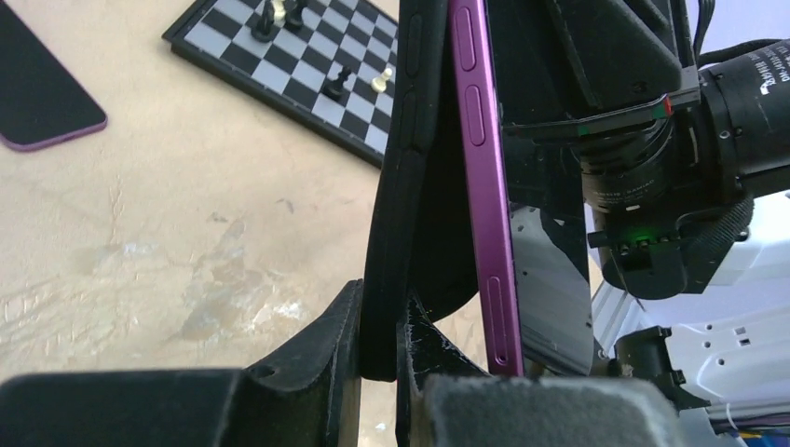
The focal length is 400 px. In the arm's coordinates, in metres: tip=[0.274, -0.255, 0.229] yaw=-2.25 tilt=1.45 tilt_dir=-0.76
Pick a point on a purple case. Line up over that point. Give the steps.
Purple case: pixel (486, 183)
Where the gripper would land: (379, 292)
Gap right in the image ≈ -0.007 m (measured in the arm's xy plane; from this camera angle, the point appears right of the landing spot)
Gap up in the image ≈ 0.002 m
Image right, in the arm's axes = (cos(yaw), sin(yaw)) = (cos(-2.25), sin(-2.25)) = (-0.628, -0.778)
Image up, in the arm's axes = (-sin(yaw), cos(yaw)) = (0.778, -0.628)
Move = gap right * image right + gap up * image up = -0.007 * (-0.628, -0.778) + 0.002 * (0.778, -0.628) = (0.006, 0.004) m
Target = tip + move = (0.274, -0.255) + (0.006, 0.004) = (0.280, -0.251) m
Length of the move = sqrt(0.006^2 + 0.004^2) = 0.007 m
Lined up before the move (within 0.02 m)? 0.007 < 0.02, so yes
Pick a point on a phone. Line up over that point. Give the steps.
Phone: pixel (50, 112)
Where the gripper would land: (379, 292)
Gap right in the image ≈ -0.190 m
Gap up in the image ≈ 0.188 m
Image right, in the arm's axes = (cos(yaw), sin(yaw)) = (cos(-2.25), sin(-2.25)) = (-0.628, -0.778)
Image up, in the arm's axes = (-sin(yaw), cos(yaw)) = (0.778, -0.628)
Move = gap right * image right + gap up * image up = -0.190 * (-0.628, -0.778) + 0.188 * (0.778, -0.628) = (0.266, 0.030) m
Target = tip + move = (0.274, -0.255) + (0.266, 0.030) = (0.540, -0.225) m
Length of the move = sqrt(0.266^2 + 0.030^2) = 0.268 m
Lined up before the move (within 0.02 m)? 0.268 >= 0.02, so no
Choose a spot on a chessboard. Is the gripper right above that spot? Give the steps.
Chessboard: pixel (278, 70)
Where the gripper would land: (379, 292)
Gap right in the image ≈ -0.036 m
Gap up in the image ≈ 0.340 m
Image right, in the arm's axes = (cos(yaw), sin(yaw)) = (cos(-2.25), sin(-2.25)) = (-0.628, -0.778)
Image up, in the arm's axes = (-sin(yaw), cos(yaw)) = (0.778, -0.628)
Move = gap right * image right + gap up * image up = -0.036 * (-0.628, -0.778) + 0.340 * (0.778, -0.628) = (0.287, -0.186) m
Target = tip + move = (0.274, -0.255) + (0.287, -0.186) = (0.561, -0.441) m
Length of the move = sqrt(0.287^2 + (-0.186)^2) = 0.342 m
Lined up (within 0.02 m)? 0.342 >= 0.02, so no
